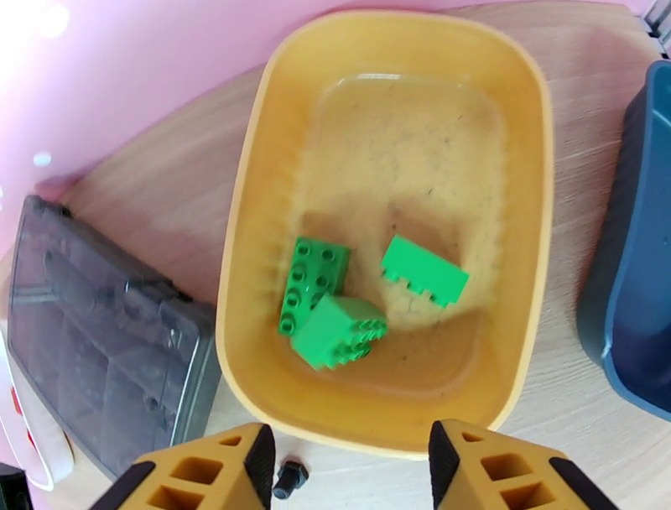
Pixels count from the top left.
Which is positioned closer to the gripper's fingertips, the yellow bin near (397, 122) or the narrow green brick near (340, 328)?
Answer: The narrow green brick
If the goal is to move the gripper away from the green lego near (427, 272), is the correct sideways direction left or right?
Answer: Left
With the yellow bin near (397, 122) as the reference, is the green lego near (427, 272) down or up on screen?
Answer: Down
